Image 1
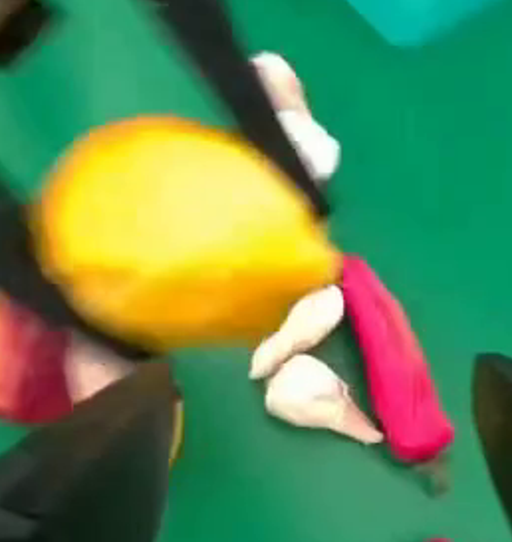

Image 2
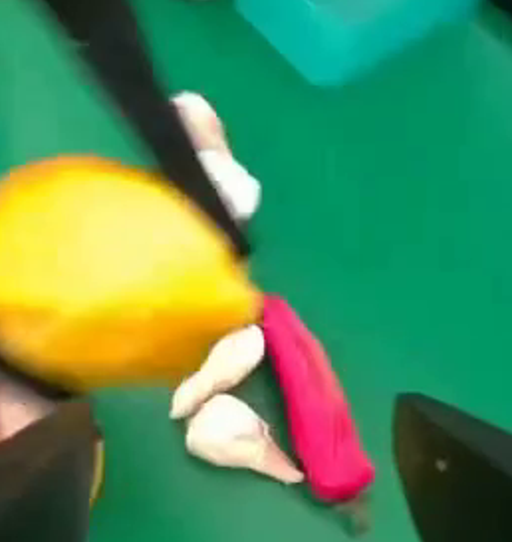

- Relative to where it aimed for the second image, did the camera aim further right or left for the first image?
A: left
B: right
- A: left
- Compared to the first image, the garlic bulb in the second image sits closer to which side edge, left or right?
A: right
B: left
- B: left
